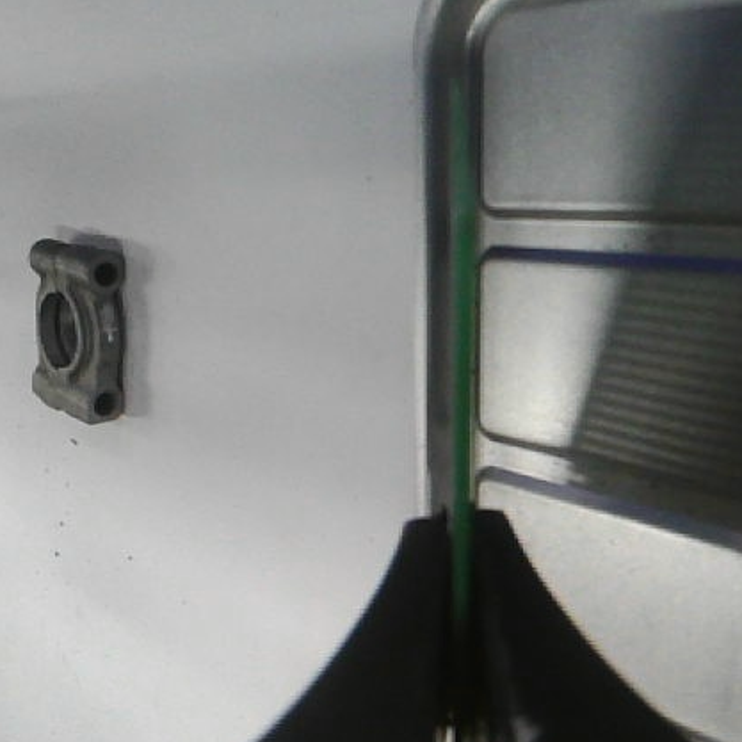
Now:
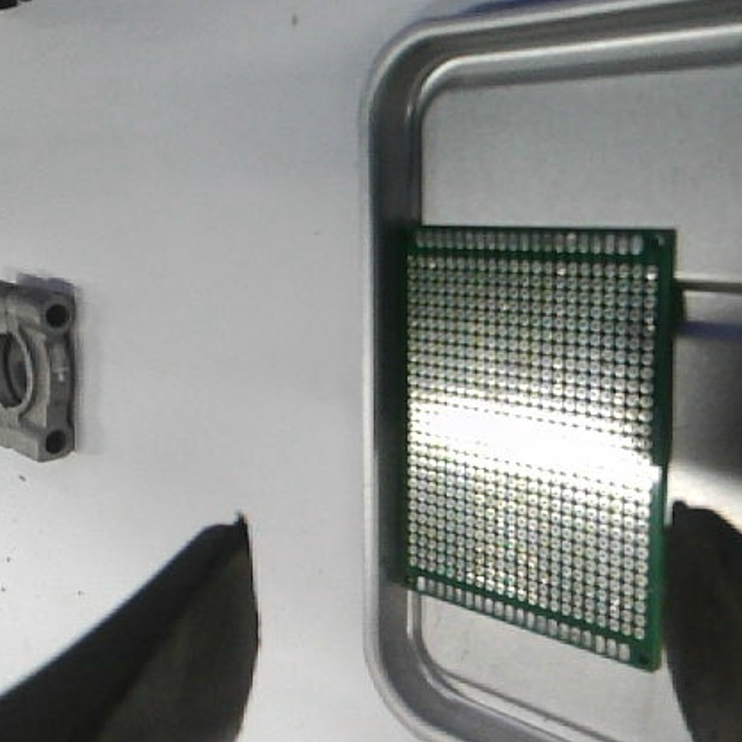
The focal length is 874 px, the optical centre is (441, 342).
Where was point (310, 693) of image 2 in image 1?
hidden
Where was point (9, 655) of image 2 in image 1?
[63, 619]
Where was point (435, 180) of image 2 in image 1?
[495, 113]
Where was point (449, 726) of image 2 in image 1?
hidden
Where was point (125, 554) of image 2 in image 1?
[174, 519]
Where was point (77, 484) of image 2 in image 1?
[127, 448]
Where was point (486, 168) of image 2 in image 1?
[554, 99]
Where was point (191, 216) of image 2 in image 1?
[239, 166]
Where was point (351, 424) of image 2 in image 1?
[404, 384]
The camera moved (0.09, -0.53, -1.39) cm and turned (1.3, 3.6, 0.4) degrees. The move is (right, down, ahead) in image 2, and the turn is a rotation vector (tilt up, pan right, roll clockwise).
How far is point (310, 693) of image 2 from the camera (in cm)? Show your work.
Match in image 1: hidden, so can't triangulate
Estimated depth ≈ 22.5 cm
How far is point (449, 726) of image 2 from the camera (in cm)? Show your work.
Match in image 1: hidden, so can't triangulate
Estimated depth ≈ 18.6 cm
